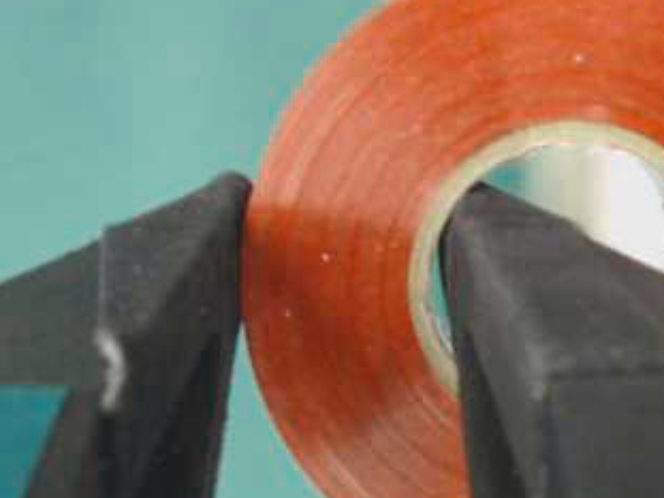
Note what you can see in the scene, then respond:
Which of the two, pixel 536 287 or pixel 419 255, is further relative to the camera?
pixel 419 255

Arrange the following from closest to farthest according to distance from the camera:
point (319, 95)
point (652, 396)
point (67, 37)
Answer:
point (652, 396) → point (319, 95) → point (67, 37)

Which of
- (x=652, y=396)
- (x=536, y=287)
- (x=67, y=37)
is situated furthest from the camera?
(x=67, y=37)

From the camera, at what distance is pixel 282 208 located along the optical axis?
0.147 metres

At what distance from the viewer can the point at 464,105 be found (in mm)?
147

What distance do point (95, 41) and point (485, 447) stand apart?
0.136 meters

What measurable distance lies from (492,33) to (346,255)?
28 mm

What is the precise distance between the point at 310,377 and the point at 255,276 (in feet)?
0.041

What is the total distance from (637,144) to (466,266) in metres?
0.034

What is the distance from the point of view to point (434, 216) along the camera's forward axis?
14.3cm

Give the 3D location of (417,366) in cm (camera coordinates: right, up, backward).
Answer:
(0.9, -1.2, -14.8)

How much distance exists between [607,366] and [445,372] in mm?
55

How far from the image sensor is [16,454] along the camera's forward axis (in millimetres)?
81

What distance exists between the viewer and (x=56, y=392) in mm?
89

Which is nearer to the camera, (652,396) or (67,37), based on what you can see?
(652,396)

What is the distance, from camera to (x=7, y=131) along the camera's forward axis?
0.236 meters

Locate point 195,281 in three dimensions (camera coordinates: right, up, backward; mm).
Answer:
(-12, -3, -119)

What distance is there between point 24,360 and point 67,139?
0.482 feet

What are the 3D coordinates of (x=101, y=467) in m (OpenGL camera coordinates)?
(-0.015, -0.014, -0.091)

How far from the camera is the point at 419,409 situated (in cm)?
14.9

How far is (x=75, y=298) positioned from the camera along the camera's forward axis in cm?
10.8

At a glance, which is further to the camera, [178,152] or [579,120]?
[178,152]

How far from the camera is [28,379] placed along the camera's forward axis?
0.298 ft
